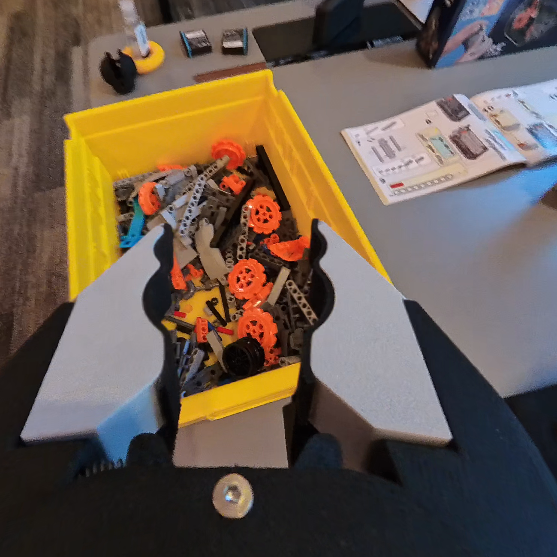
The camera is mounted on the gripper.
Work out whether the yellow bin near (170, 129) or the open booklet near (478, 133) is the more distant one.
The open booklet.
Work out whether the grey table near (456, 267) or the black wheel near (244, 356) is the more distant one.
The grey table.
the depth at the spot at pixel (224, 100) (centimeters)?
Roughly 34.9 cm.
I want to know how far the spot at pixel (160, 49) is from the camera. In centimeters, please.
Roughly 49.7 cm.
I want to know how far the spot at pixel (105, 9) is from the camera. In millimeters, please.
Roughly 1840 mm.
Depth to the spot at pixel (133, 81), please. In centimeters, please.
Roughly 45.8 cm.
